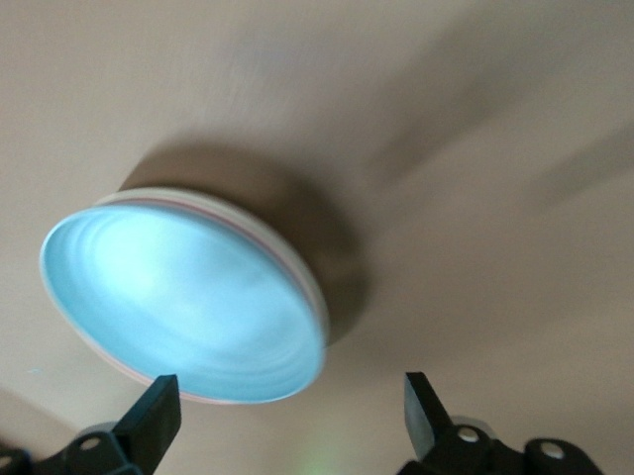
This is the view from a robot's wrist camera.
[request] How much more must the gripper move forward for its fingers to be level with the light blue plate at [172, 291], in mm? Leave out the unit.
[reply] 124
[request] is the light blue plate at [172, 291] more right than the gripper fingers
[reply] No.
